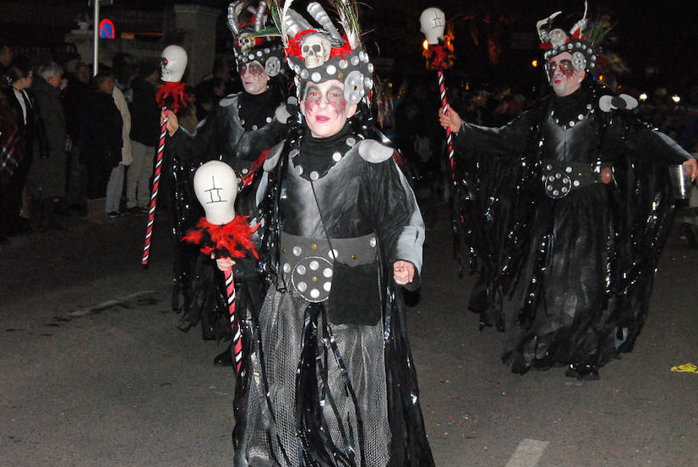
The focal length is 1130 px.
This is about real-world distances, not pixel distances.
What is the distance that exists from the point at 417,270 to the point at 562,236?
9.21 feet

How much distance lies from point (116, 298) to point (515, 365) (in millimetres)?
3594

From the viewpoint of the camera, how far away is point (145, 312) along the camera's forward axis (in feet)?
28.4

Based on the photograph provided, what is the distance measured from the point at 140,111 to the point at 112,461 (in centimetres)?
892

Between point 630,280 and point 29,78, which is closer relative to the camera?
point 630,280

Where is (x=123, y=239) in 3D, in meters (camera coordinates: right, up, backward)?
(-2.50, -0.06, -12.59)

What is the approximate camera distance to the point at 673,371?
285 inches

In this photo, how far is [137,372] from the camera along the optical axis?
6886 mm

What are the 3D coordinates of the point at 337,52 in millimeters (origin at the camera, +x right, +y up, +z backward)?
(-45, 716, -4467)

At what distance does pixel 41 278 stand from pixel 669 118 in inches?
457

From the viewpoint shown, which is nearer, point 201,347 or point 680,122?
point 201,347

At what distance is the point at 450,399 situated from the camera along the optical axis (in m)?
6.53

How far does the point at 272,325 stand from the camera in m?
4.56

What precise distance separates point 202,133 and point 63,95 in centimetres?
697

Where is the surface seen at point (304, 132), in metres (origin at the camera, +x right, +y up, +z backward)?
(-0.18, 0.41, -4.60)

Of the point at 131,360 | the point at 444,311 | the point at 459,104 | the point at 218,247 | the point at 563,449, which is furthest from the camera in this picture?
the point at 459,104

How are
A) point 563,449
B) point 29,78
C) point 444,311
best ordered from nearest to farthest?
point 563,449 → point 444,311 → point 29,78

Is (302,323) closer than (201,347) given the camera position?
Yes

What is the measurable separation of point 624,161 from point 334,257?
361 centimetres

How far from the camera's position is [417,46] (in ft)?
119

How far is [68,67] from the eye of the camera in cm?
1443

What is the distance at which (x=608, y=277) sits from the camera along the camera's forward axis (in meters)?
7.12

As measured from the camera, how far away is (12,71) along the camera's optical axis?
11806 millimetres
